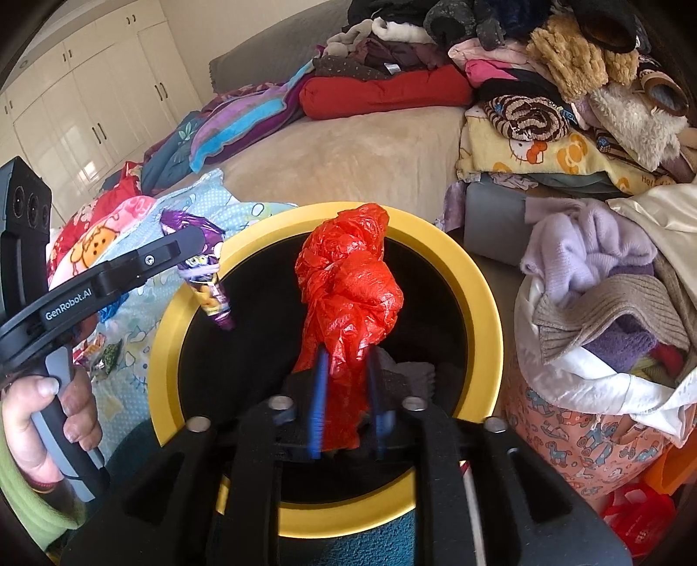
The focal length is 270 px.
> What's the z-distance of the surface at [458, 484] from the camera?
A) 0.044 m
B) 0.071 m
A
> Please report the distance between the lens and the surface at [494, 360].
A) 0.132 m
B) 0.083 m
A
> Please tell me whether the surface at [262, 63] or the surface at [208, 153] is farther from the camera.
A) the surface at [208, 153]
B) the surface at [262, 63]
B
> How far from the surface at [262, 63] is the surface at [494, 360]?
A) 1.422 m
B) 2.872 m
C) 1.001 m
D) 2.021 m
D
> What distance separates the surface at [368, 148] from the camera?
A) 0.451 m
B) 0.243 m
A
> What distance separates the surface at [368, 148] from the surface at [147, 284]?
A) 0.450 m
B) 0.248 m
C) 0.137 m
A
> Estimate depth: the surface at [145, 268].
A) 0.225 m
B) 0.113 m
B
